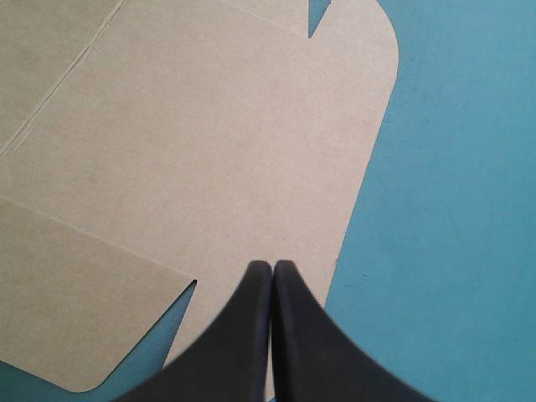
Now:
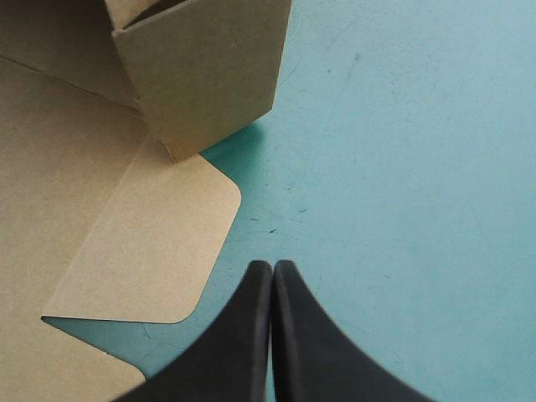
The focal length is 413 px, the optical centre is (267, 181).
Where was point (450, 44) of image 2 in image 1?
[431, 47]
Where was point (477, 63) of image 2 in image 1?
[457, 66]
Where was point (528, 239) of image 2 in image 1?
[501, 240]
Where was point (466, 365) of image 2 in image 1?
[438, 362]
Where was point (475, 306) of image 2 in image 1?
[448, 304]
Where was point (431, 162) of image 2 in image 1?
[409, 163]
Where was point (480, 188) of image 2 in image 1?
[456, 188]
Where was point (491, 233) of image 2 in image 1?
[465, 233]
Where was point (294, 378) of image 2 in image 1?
on the gripper
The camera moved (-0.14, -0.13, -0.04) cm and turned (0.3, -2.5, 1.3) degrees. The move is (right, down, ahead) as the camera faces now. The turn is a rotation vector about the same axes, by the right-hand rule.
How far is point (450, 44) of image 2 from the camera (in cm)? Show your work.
Same point in image 1: (431, 47)
Lens distortion: small
With the camera's turn undone = (431, 47) rotated by (-0.3, 2.5, -1.3) degrees = (449, 43)
Shift in x = 449 − 450 = -1 px, too small to triangulate
Estimated depth ≈ 45.4 cm
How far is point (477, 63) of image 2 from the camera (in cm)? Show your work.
Same point in image 1: (457, 66)
Lens distortion: small
With the camera's turn undone = (457, 66) rotated by (-0.3, 2.5, -1.3) degrees = (476, 61)
Shift in y = 61 − 63 = -2 px, too small to triangulate
Estimated depth ≈ 44.8 cm
